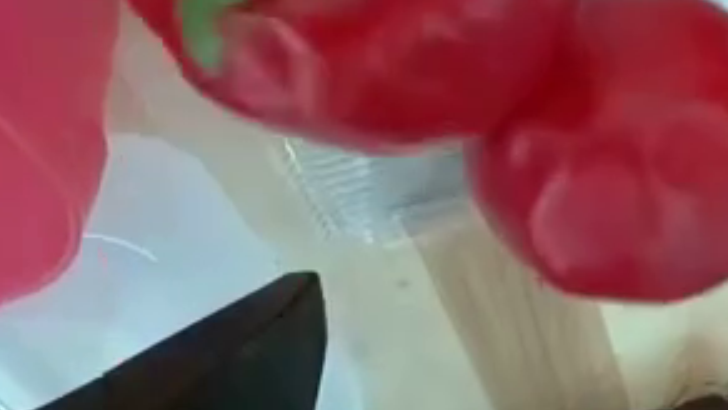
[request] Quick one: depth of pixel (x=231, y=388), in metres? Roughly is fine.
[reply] around 0.08m
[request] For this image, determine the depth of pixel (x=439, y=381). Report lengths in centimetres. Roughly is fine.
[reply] around 26cm
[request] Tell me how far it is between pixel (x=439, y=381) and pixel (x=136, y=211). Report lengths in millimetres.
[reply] around 106mm
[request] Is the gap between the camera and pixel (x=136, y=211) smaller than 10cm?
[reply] no
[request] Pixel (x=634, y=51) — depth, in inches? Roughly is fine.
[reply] around 5in
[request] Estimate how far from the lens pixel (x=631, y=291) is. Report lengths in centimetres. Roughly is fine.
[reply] around 16cm
